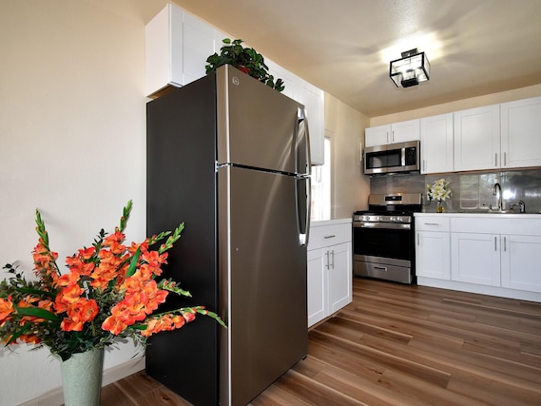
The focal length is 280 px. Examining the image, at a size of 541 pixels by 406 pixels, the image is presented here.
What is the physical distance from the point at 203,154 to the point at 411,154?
3.60 metres

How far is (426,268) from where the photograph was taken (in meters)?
3.72

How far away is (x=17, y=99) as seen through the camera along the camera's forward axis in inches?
56.4

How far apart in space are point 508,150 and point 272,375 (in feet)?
12.5

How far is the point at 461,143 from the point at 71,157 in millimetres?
4315

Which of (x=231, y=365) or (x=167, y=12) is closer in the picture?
(x=231, y=365)

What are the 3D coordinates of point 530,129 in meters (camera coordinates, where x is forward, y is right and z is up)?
(3.31, 3.04, 0.86)

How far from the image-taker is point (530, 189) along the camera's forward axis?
358 centimetres

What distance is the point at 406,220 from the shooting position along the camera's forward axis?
3812 mm

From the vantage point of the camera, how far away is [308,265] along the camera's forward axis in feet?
7.35

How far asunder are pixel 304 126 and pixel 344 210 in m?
2.49

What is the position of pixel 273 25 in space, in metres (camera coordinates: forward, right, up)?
(2.37, 0.02, 1.49)

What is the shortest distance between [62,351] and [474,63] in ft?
13.2

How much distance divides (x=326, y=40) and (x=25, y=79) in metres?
2.28

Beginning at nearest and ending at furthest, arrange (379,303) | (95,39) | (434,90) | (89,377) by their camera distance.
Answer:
1. (89,377)
2. (95,39)
3. (379,303)
4. (434,90)

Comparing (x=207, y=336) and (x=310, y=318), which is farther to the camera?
(x=310, y=318)

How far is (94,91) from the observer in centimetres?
170

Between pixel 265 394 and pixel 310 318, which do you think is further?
pixel 310 318

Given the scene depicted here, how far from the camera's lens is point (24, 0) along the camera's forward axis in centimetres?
146

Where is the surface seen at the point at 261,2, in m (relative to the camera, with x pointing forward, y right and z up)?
(2.11, -0.06, 1.50)

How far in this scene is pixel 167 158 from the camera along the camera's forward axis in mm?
1707

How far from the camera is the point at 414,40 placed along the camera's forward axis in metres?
2.58

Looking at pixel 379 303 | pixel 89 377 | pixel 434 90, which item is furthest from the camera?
pixel 434 90
